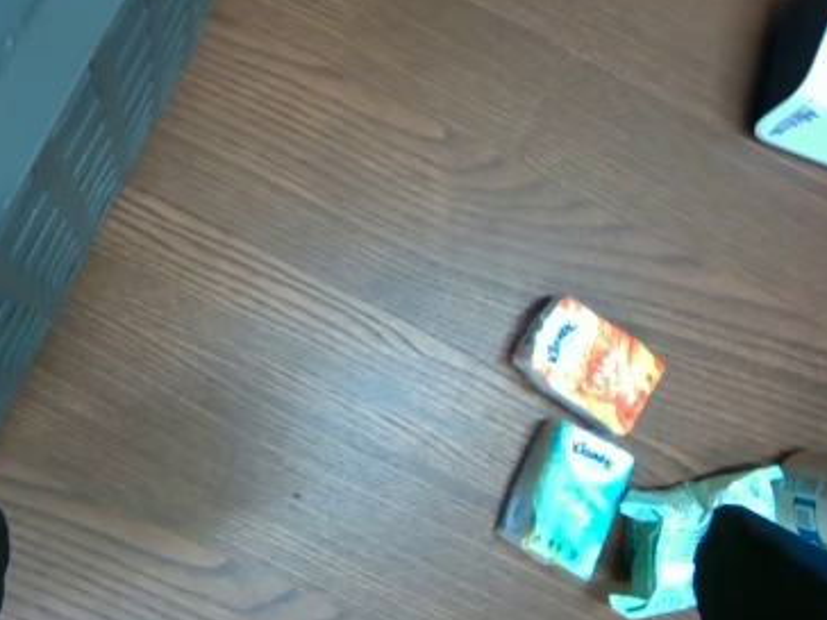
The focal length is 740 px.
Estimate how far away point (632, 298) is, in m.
0.46
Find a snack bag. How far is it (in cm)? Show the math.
Location: (594, 366)
Opposite edges: (531, 326), (645, 401)
Size in pixels = √((645 − 531)² + (401 − 326)²) = 136 px
Real size ≈ 7.8 cm
Distance = focal length × real size / size in pixels = 740 × 7.8 / 136 = 42.4 cm
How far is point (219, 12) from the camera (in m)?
0.45
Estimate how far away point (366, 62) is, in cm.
46.0
